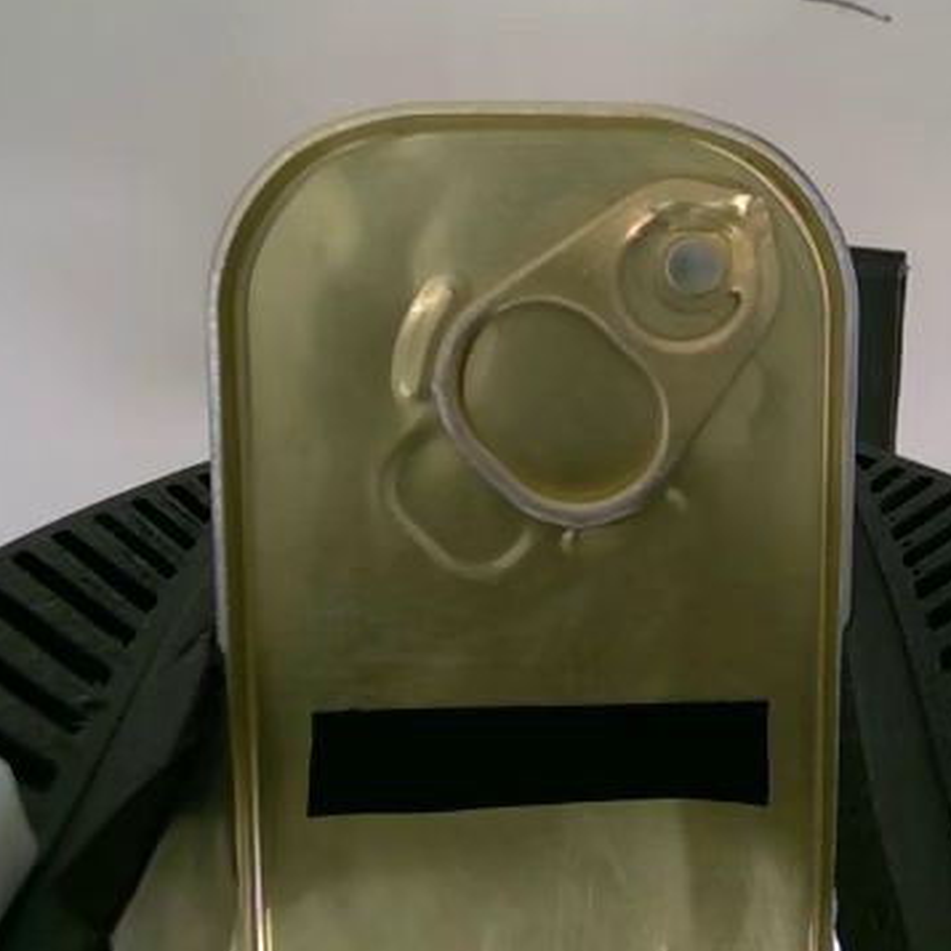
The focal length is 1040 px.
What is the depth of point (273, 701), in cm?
9.0
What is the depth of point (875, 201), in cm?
24.8
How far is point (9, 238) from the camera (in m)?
0.210
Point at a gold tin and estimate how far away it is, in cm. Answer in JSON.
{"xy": [534, 624], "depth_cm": 9.2}
